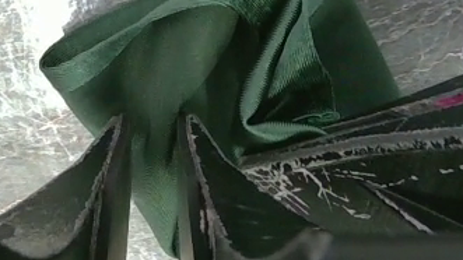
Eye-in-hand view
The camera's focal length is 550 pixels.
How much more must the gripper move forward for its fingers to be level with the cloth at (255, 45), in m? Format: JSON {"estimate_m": 0.016}
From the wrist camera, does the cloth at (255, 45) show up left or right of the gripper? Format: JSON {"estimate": "right"}
